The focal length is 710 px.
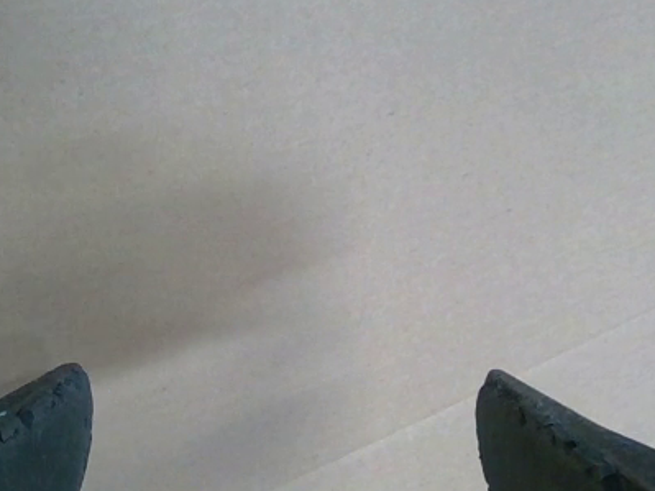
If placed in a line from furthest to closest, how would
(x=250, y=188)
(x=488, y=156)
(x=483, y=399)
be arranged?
(x=488, y=156)
(x=250, y=188)
(x=483, y=399)

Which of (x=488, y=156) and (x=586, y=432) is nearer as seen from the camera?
(x=586, y=432)

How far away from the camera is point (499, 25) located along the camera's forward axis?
0.20m

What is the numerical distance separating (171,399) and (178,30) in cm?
9.1

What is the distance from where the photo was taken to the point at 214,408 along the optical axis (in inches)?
7.41

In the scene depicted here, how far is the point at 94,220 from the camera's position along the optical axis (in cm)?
16.1

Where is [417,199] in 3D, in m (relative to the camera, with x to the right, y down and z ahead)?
(0.025, -0.012, 0.200)

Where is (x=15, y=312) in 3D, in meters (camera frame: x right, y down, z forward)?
(-0.071, 0.015, 0.158)

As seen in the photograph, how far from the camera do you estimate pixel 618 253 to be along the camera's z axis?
243mm

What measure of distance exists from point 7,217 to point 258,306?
6.6 cm

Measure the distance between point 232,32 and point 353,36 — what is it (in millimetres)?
31

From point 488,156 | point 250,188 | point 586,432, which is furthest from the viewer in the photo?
point 488,156

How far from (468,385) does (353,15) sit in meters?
0.12

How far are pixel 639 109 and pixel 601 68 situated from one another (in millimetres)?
22

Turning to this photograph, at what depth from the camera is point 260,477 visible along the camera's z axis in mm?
202

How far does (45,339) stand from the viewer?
16.2 cm

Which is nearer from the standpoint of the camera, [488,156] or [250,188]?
[250,188]

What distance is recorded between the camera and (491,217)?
0.701ft

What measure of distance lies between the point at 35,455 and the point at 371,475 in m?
0.13

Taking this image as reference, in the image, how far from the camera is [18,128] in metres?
0.15

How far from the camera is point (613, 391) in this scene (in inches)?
10.38

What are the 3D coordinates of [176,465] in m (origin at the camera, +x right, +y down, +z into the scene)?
(-0.041, 0.060, 0.188)

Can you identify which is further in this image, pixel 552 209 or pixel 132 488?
pixel 552 209
